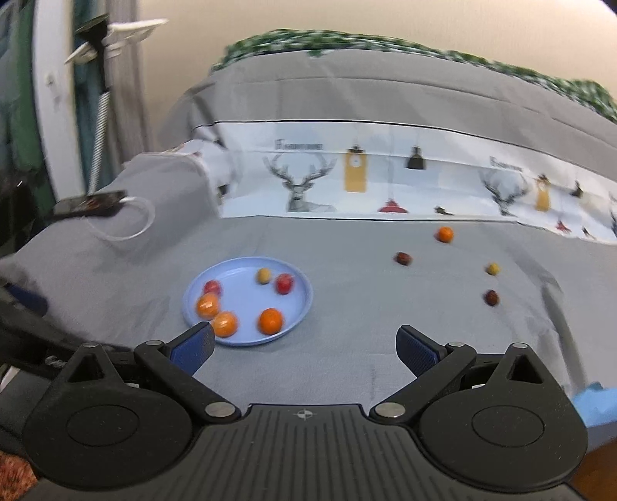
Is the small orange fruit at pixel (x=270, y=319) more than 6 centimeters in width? No.
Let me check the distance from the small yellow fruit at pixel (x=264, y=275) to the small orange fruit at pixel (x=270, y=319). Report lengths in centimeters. 11.3 centimeters.
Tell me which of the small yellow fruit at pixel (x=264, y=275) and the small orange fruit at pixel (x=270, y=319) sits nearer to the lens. The small orange fruit.
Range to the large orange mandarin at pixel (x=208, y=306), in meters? 0.411 meters.
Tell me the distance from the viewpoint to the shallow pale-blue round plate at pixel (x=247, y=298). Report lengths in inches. 18.4 inches.
